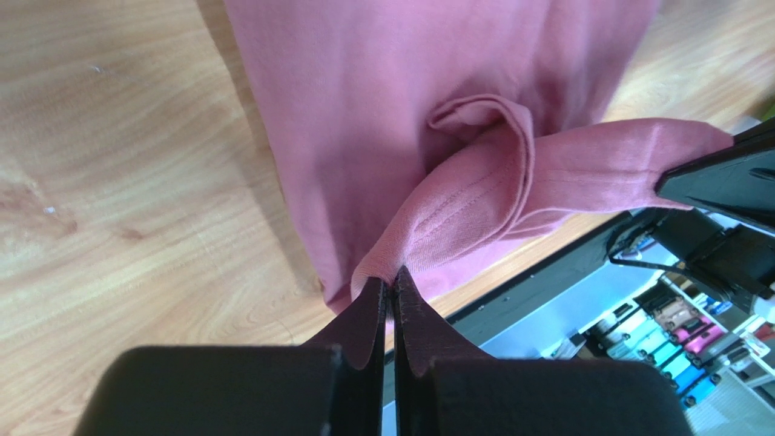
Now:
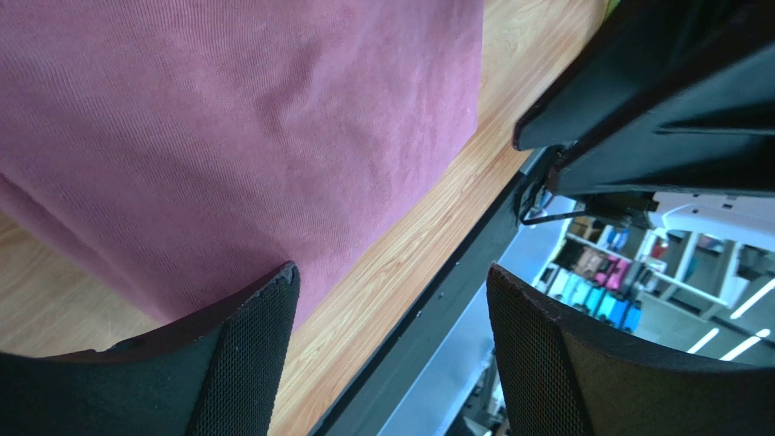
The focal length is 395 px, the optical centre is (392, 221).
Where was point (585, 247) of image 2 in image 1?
[677, 297]
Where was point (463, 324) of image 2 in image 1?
[520, 328]
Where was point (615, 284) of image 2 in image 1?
[696, 348]
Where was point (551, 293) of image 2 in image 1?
[619, 329]
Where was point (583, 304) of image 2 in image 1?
[651, 354]
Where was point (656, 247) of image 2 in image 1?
[764, 329]
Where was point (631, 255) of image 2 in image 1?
[729, 326]
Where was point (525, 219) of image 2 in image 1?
[615, 257]
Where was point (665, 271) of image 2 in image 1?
[764, 357]
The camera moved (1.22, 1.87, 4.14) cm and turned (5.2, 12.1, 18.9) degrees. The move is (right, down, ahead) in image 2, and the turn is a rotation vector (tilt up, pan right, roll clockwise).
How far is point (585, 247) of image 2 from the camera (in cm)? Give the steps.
Same point in image 1: (677, 297)
Lens distortion: small
With the camera's turn undone = (677, 297) rotated by (-5.2, -12.1, -18.9) degrees = (582, 249)
Parallax in x = 582 - 585 = -3 px, too small to triangulate
Depth ≈ 422.4 cm
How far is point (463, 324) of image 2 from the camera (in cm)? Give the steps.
Same point in image 1: (520, 328)
Lens distortion: small
With the camera's turn undone = (520, 328) rotated by (-5.2, -12.1, -18.9) degrees = (468, 327)
Parallax in x = 468 - 463 = 5 px, too small to triangulate
Depth ≈ 53.8 cm
